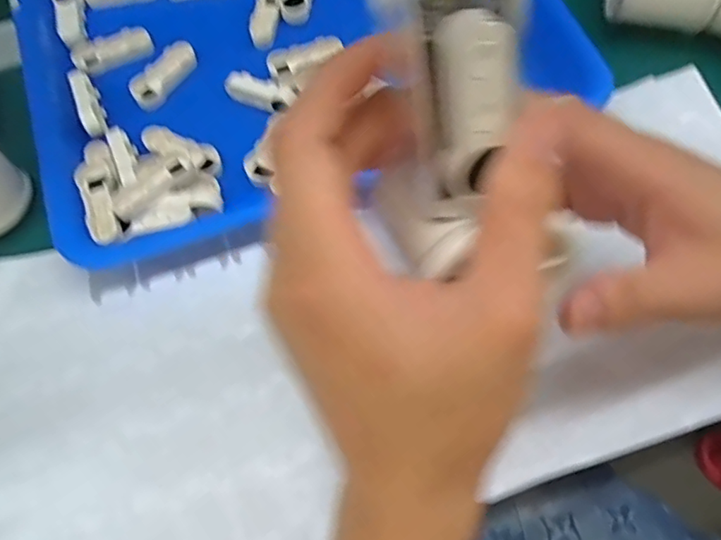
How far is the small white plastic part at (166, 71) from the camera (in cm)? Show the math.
Edge pixels: (135, 101), (193, 49)
Physical size ≈ 5.0 cm
Size in the image = √((193 − 135)² + (101 − 49)²) = 78 px
Focal length ≈ 550 px
Depth = focal length × physical size / size in the image = 550 × 5.0 / 78 = 35.3 cm
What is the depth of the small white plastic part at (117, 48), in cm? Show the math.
Edge pixels: (73, 65), (150, 37)
Physical size ≈ 5.4 cm
Size in the image = √((150 − 73)² + (65 − 37)²) = 82 px
Depth = focal length × physical size / size in the image = 550 × 5.4 / 82 = 36.2 cm
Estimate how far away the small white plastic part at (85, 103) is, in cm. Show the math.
Edge pixels: (76, 69), (99, 136)
Physical size ≈ 4.4 cm
Size in the image = √((99 − 76)² + (136 − 69)²) = 71 px
Depth = focal length × physical size / size in the image = 550 × 4.4 / 71 = 34.1 cm
